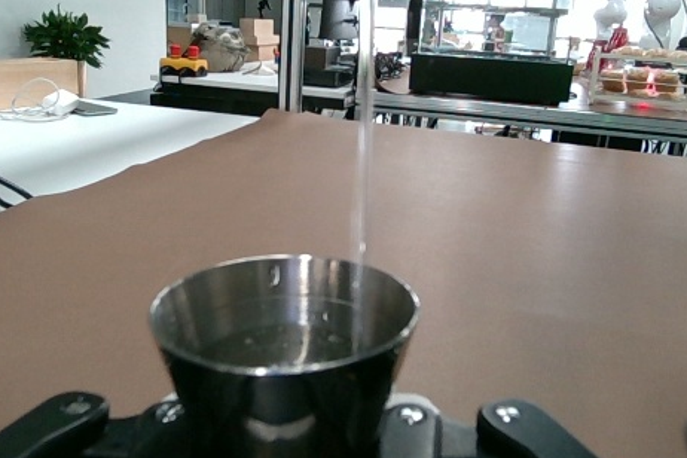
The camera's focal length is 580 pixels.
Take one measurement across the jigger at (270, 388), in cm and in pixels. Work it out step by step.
True size ~ 4.6 cm
Endpoints: (176, 388), (390, 388)
Apparent size = 390 - 176 = 214 px
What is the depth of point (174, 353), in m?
0.121
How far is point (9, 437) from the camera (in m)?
0.117
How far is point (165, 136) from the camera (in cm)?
101.9
